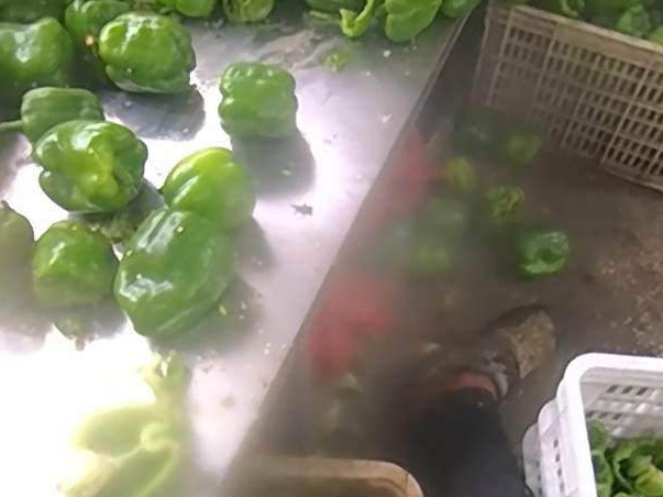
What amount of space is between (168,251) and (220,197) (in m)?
0.084

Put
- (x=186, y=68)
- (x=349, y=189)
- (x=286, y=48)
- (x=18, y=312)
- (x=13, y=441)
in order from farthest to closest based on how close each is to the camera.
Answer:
(x=286, y=48) > (x=186, y=68) > (x=349, y=189) > (x=18, y=312) > (x=13, y=441)

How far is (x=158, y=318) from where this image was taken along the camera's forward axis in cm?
54.8

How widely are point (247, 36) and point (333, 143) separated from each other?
25.0cm

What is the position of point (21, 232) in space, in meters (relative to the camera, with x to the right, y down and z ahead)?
(-0.285, -0.015, 0.568)

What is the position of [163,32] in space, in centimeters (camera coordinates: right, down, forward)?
(-19.8, -25.4, 72.7)

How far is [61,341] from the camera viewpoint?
0.571 metres

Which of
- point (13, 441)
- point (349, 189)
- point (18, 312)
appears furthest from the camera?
point (349, 189)

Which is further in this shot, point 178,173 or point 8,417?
point 178,173

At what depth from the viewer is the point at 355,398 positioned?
35.54 inches

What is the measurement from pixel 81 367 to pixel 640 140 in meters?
1.052

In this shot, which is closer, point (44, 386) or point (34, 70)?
point (44, 386)

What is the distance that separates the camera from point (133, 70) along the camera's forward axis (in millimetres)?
721

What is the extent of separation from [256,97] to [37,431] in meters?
0.391

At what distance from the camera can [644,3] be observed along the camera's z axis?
1105 millimetres

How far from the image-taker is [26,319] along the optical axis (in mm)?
580

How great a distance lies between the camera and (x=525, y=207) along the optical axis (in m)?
1.168

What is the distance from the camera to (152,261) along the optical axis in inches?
21.72

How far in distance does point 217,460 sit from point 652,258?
92.6 cm

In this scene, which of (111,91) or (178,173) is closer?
(178,173)

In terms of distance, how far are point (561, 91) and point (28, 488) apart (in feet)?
3.539

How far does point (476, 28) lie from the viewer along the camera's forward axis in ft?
3.773

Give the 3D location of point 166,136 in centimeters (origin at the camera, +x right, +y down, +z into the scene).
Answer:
(-19.5, -13.2, 73.3)
